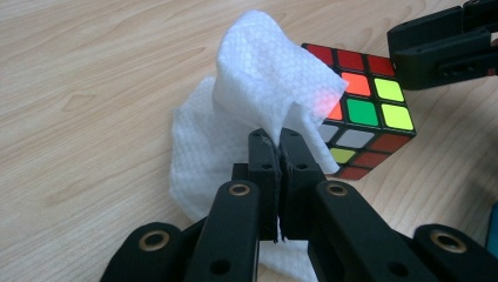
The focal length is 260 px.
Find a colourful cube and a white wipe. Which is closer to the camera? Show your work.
Colourful cube: at (364, 112), depth ≈ 12.3 cm
White wipe: at (264, 88), depth ≈ 9.2 cm
Compare the depths: 9.2 < 12.3
Closer: white wipe
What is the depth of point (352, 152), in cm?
13.8
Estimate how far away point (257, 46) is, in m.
0.104
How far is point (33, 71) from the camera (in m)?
0.177
